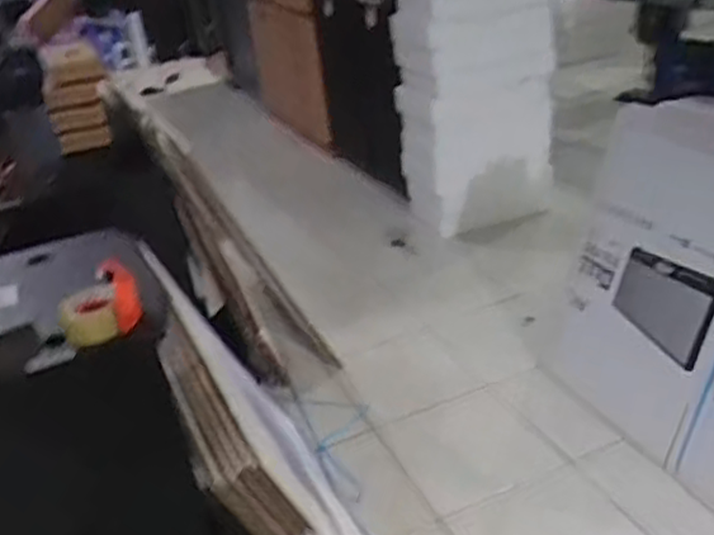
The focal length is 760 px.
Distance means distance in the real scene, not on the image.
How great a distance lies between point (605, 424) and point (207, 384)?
1157 mm

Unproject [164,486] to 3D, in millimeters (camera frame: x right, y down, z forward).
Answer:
(-345, 392, 1369)

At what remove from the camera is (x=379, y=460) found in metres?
1.91

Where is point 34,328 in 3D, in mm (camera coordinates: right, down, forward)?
(-507, 97, 1204)

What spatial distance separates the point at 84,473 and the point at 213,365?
0.914ft

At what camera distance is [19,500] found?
1.20 meters

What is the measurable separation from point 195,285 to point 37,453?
0.95 meters

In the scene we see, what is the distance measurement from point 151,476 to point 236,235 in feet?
2.59

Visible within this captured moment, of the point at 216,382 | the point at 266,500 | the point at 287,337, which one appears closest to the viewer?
the point at 266,500

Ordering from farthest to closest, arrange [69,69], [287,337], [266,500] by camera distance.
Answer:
[287,337] → [69,69] → [266,500]

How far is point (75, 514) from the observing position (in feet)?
4.10

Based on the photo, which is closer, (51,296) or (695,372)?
(51,296)

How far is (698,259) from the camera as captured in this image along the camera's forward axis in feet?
6.00

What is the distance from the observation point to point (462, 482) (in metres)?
1.89

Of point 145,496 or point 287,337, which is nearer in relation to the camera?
point 145,496

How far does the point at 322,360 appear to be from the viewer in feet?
7.57

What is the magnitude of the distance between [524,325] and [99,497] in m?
1.47

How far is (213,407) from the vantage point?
1174 mm

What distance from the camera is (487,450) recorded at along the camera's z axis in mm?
1939

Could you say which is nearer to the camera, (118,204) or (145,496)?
(145,496)

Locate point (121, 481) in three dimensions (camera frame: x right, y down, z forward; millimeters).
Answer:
(-407, 368, 1317)

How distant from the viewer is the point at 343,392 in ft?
7.60

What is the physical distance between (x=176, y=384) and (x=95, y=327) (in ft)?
0.51
